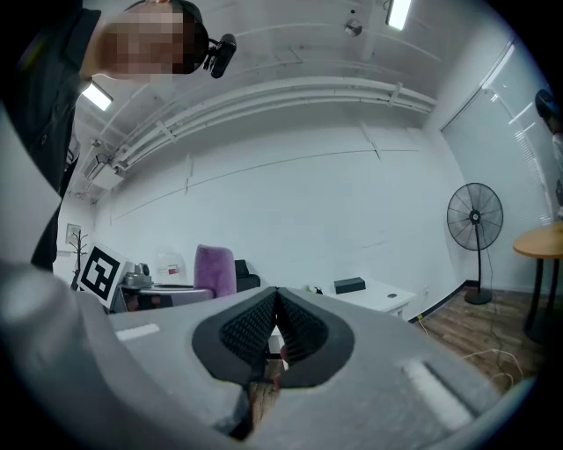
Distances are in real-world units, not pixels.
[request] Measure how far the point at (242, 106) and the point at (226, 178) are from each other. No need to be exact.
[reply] about 0.8 m
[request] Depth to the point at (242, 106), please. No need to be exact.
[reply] about 1.1 m
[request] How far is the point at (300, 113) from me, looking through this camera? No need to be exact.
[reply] about 1.5 m
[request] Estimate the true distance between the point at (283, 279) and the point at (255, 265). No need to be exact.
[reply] about 0.3 m
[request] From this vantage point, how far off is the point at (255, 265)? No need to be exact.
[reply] about 1.3 m
